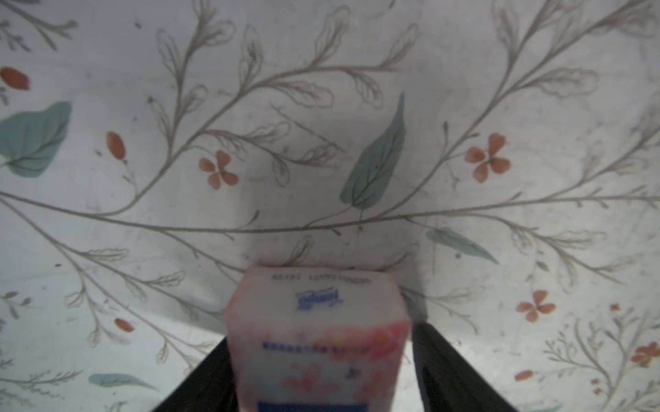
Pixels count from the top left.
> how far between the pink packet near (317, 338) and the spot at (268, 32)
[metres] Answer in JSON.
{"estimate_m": 0.080}
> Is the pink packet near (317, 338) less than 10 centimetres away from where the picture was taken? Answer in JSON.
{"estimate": true}
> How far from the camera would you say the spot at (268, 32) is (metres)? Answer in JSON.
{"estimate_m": 0.064}
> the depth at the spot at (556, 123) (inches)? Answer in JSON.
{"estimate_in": 2.7}
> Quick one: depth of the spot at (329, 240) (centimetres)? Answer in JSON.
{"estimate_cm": 8.4}
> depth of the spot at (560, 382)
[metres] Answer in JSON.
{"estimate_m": 0.104}
